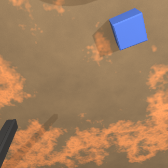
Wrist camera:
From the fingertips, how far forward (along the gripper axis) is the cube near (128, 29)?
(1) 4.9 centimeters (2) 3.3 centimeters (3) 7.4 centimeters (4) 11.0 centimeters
(4) 11.0 centimeters

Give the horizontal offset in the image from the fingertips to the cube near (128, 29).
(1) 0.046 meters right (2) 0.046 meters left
(1) 0.046 meters right

